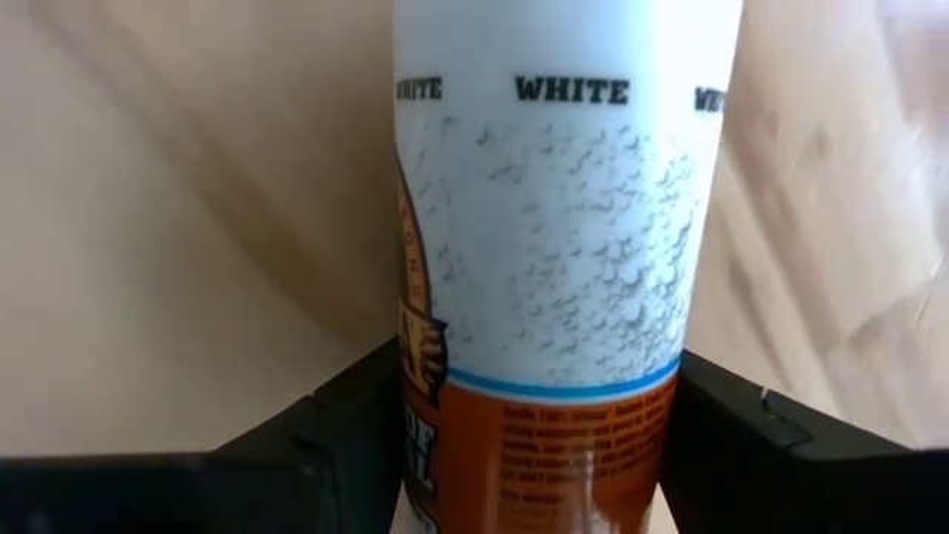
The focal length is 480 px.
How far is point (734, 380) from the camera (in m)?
0.079
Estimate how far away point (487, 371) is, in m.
0.063
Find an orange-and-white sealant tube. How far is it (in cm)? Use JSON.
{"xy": [561, 91], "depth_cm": 5.3}
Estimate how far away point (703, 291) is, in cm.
11.0
